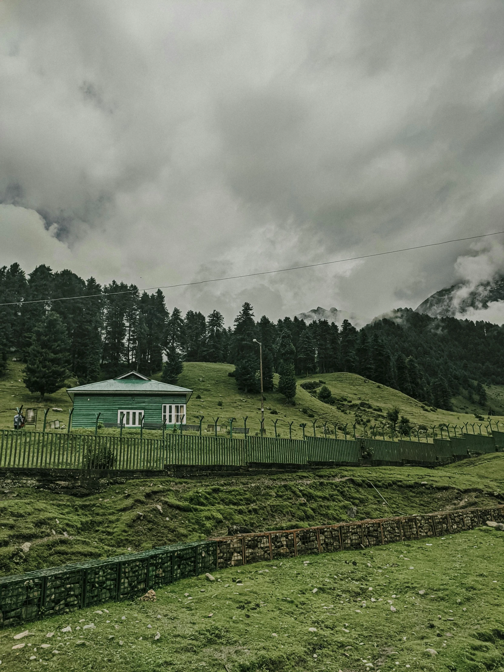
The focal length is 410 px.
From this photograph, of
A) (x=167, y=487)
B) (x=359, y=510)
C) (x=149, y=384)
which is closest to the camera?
(x=167, y=487)

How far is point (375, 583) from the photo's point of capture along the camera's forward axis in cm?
1106

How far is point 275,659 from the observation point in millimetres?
6797

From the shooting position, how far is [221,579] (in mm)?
10688

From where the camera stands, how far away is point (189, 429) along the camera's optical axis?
118 feet

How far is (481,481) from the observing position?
28875 millimetres

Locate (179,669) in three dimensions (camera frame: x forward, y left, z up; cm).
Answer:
(623, 111, -511)

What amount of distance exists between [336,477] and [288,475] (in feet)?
11.9

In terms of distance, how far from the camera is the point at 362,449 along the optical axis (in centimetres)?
3139

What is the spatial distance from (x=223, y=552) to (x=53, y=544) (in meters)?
4.66

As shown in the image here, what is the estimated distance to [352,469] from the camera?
92.3 feet

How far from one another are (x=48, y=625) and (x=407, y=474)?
2681cm

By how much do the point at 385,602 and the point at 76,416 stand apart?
107 feet

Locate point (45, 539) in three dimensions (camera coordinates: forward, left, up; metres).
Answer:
(11.11, 5.63, -5.57)

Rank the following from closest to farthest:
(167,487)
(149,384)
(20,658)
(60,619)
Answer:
(20,658) < (60,619) < (167,487) < (149,384)

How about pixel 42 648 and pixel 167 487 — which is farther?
pixel 167 487

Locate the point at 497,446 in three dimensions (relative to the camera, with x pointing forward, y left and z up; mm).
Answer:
(46188, -27842, -12587)

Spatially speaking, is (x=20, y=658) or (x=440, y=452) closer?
(x=20, y=658)

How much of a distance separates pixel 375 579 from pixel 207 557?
472 centimetres

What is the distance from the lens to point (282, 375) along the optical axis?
77.2m

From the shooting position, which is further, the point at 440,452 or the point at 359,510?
the point at 440,452

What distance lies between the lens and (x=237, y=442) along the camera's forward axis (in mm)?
22062

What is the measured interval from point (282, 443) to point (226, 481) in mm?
5789
